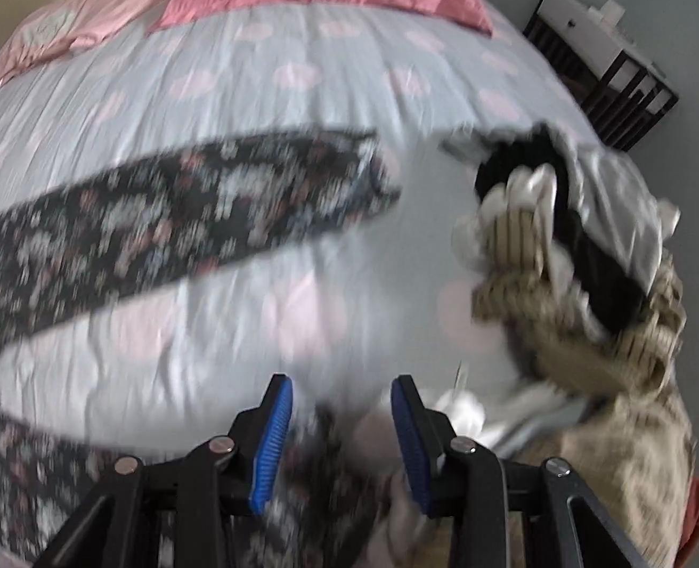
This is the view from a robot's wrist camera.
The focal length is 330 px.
> please estimate depth for the spot at (604, 275)
A. 44.9 centimeters
B. 89.3 centimeters
C. 11.4 centimeters
D. 22.6 centimeters
D.
> Give me the range from the camera to the spot at (267, 58).
A. 20.2 centimeters
B. 39.2 centimeters
C. 76.0 centimeters
B.
> Please determine how far apart the spot at (285, 356) and the spot at (388, 66) are.
A. 67.3 centimeters
B. 42.5 centimeters
C. 26.8 centimeters
B.
